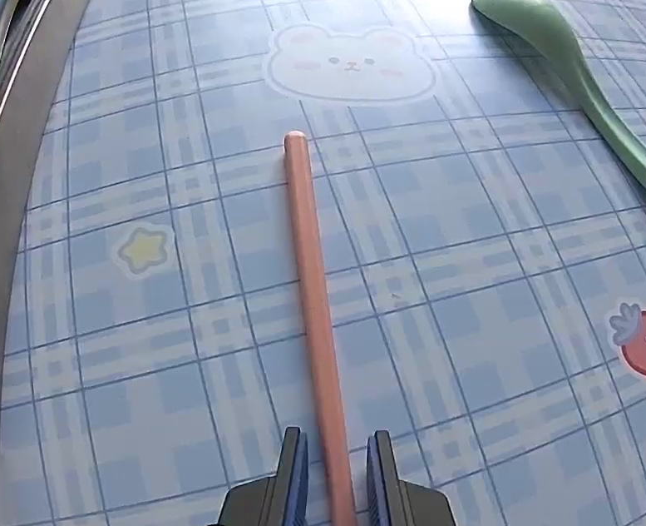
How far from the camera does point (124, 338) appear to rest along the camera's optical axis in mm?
137

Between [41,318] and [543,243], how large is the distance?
0.532 ft

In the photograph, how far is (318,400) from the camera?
0.433 ft

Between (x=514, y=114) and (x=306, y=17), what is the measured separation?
0.319 ft

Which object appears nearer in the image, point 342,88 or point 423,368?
point 423,368

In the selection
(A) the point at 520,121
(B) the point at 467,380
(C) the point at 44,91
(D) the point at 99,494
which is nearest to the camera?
(D) the point at 99,494

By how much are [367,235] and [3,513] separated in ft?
0.450

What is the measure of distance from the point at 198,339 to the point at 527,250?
0.351 feet

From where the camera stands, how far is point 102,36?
19.8 cm

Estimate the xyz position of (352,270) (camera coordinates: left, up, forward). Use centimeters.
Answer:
(-0.9, -0.2, 15.1)

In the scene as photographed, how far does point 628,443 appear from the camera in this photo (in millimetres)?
131

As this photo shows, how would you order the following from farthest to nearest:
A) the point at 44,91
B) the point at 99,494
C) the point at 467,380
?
the point at 44,91
the point at 467,380
the point at 99,494

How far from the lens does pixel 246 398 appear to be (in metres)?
0.132

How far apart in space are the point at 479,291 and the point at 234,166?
0.088 metres

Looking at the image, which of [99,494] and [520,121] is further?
[520,121]

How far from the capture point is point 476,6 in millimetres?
216

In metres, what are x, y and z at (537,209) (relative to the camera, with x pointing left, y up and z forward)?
(-0.074, 0.020, 0.167)

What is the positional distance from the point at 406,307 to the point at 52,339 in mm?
105

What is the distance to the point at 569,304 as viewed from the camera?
15.1 centimetres

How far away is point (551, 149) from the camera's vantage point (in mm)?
182

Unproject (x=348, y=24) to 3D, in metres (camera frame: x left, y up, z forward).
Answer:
(-0.011, 0.104, 0.207)

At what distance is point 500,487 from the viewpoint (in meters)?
0.124

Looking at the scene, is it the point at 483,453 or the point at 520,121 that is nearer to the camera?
the point at 483,453
